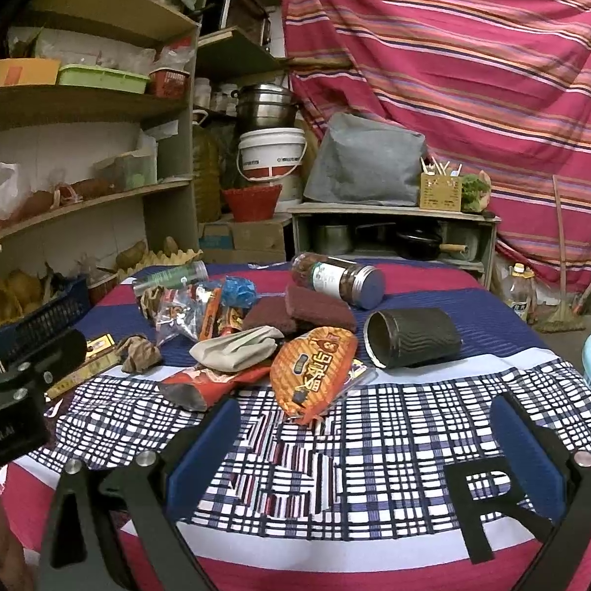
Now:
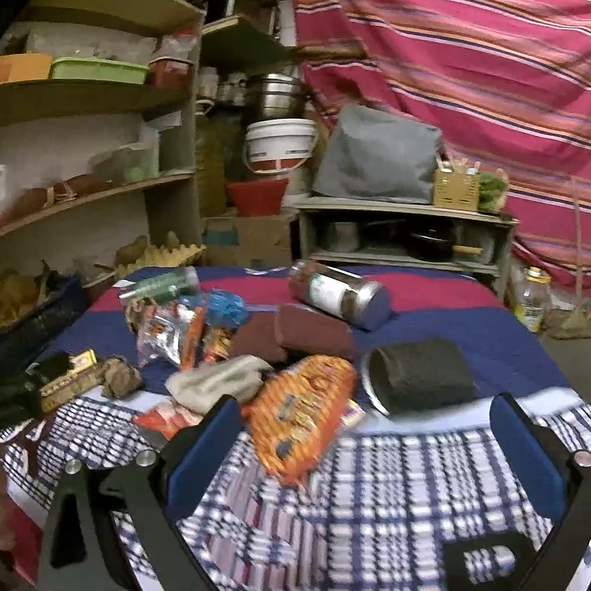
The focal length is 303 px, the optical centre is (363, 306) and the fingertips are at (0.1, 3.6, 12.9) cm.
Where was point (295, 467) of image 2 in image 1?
[311, 409]
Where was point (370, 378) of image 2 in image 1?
[369, 342]
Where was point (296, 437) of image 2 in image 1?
[310, 387]
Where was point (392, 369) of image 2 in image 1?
[391, 326]
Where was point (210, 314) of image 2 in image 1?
[225, 295]
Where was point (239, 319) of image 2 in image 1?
[250, 300]
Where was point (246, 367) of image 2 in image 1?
[263, 335]
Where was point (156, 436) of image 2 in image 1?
[182, 394]
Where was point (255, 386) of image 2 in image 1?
[272, 348]
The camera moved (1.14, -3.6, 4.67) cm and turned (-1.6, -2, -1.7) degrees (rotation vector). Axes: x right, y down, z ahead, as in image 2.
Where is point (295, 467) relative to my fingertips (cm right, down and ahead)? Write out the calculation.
Same point in image 1: (311, 409)
Lens distortion: too large to triangulate
Depth ≈ 17.8 cm
Right of the camera ≈ -4.6 cm
Down from the camera ≈ 10.7 cm
From the fingertips = (right, down, depth) − fingertips = (-4.6, 10.7, 17.8) − (0.1, 3.6, 12.9) = (-4.7, 7.1, 4.9) cm
Between the fingers? no
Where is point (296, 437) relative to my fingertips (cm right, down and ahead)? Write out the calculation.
Same point in image 1: (310, 387)
Lens distortion: too large to triangulate
Depth ≈ 20.0 cm
Right of the camera ≈ -4.8 cm
Down from the camera ≈ 9.5 cm
From the fingertips = (right, down, depth) − fingertips = (-4.8, 9.5, 20.0) − (0.1, 3.6, 12.9) = (-4.9, 5.9, 7.1) cm
Between the fingers? no
